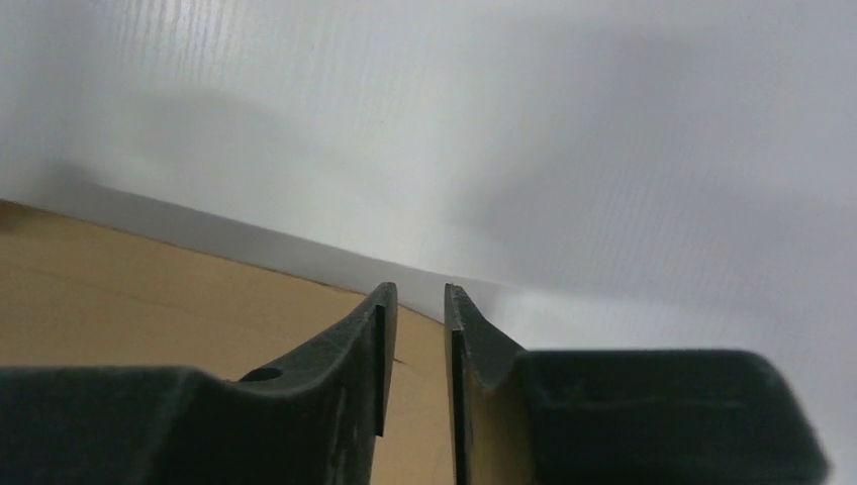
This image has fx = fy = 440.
How far forward is the cardboard located at column 117, row 298, measured from the fingertips along where the gripper points (inches)? Leave out the unit.
1.1
Is the cardboard located at column 117, row 298 rightward of where the gripper currently is? Write 1 for yes and 0 for no.
0
